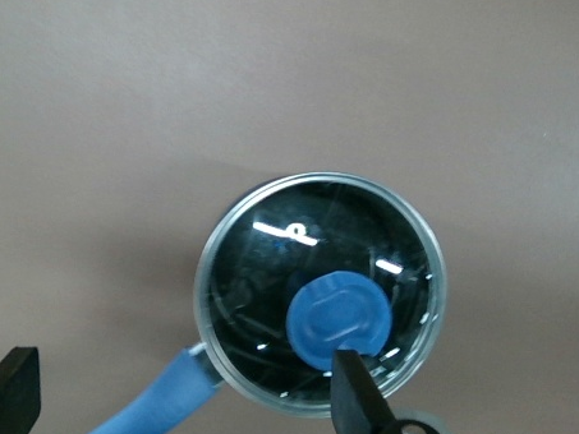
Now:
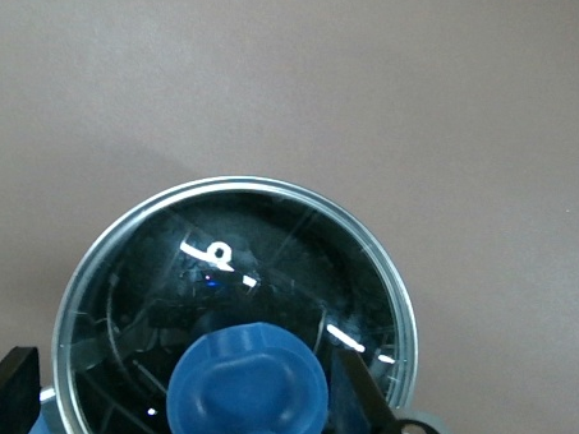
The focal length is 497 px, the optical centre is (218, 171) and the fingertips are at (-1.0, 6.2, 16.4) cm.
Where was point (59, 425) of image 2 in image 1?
[209, 367]
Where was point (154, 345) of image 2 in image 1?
[250, 300]
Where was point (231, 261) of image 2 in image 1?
[306, 234]
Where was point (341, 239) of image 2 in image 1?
[376, 200]
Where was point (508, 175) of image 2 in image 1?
[494, 119]
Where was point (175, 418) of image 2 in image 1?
[294, 341]
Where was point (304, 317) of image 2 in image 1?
[361, 261]
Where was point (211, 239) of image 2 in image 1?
[288, 222]
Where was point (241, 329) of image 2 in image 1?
[325, 278]
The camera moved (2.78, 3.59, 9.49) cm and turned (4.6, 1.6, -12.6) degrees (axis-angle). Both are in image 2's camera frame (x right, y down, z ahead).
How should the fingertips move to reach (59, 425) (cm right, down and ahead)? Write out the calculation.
Same point in image 1: (209, 367)
Lens distortion: small
With the camera's turn undone = (209, 367) rotated by (-4.6, -1.6, 12.6) degrees = (146, 406)
Parallax in x = 146 - 59 = 87 px
Pixels from centre = 146 - 218 = -72 px
Depth = (focal length * move right - pixels from centre * move ahead) / parallax = (497 * 2.78 - (-72) * 9.49) / 87 = (1381.66 - (-683.28)) / 87 = 2064.94 / 87 = 23.7 cm
Right of the camera ~ -7.7 cm
Down from the camera ~ 12.3 cm
From the fingertips = (right, down, depth) - fingertips = (-7.7, 12.3, 23.7) - (-1.0, 6.2, 16.4) = (-6.7, 6.1, 7.3) cm
Would the fingertips close on that exact spot? no
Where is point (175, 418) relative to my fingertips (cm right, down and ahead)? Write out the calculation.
Same point in image 1: (294, 341)
Lens distortion: small
With the camera's turn undone = (294, 341) rotated by (-4.6, -1.6, 12.6) degrees = (238, 398)
Parallax in x = 238 - 175 = 63 px
Pixels from centre = 238 - 218 = 20 px
Depth = (focal length * move right - pixels from centre * move ahead) / parallax = (497 * 2.78 - 20 * 9.49) / 63 = (1381.66 - 189.8) / 63 = 1191.86 / 63 = 18.9 cm
Right of the camera = (x - centre x) * depth / focal length = (175 - 218) * 18.9 / 497 = -1.6 cm
Down from the camera = (y - centre y) * depth / focal length = (418 - 171) * 18.9 / 497 = 9.4 cm
From the fingertips = (right, down, depth) - fingertips = (-1.6, 9.4, 18.9) - (-1.0, 6.2, 16.4) = (-0.6, 3.2, 2.5) cm
Would the fingertips close on that exact spot? no
